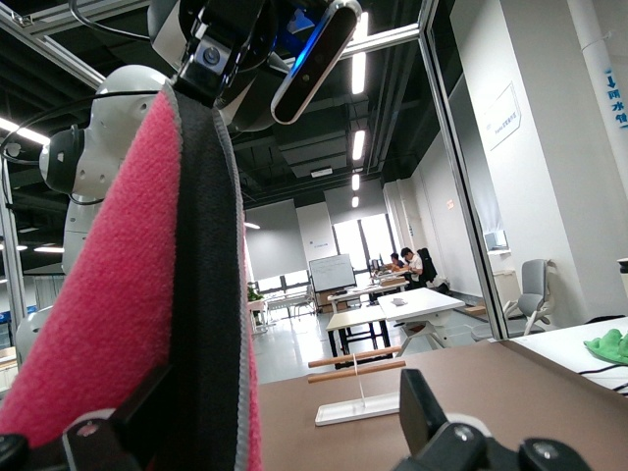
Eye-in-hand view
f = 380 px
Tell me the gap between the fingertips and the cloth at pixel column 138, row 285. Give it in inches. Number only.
2.9
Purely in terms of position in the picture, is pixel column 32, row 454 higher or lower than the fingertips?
lower
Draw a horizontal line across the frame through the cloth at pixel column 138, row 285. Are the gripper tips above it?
no
